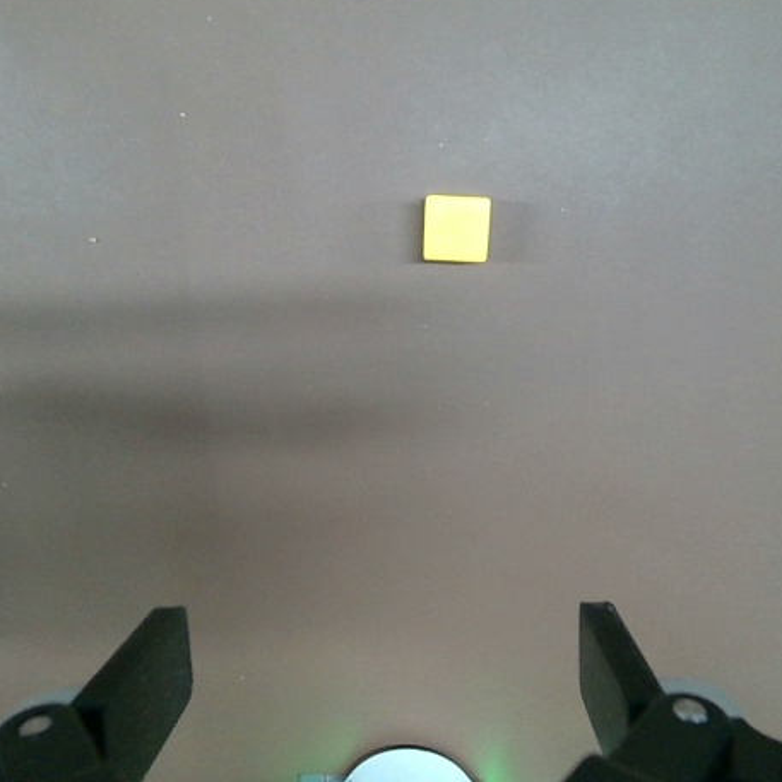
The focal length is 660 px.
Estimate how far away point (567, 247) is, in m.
0.563
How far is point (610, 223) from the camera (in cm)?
55.7
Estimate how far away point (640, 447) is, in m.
0.606
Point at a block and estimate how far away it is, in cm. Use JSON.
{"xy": [456, 221], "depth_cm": 52.7}
